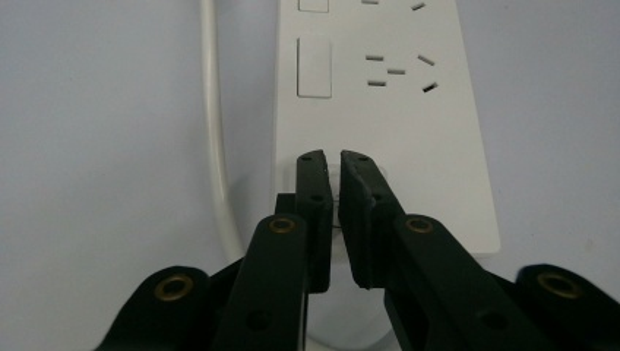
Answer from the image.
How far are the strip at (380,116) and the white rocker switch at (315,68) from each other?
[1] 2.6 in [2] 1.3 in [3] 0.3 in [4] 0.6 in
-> 2
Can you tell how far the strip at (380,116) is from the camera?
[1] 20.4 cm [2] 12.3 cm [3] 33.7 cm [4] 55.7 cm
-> 2
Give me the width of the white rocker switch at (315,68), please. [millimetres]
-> 14 mm
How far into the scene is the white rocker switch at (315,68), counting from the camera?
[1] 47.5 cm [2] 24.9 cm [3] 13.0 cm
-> 3
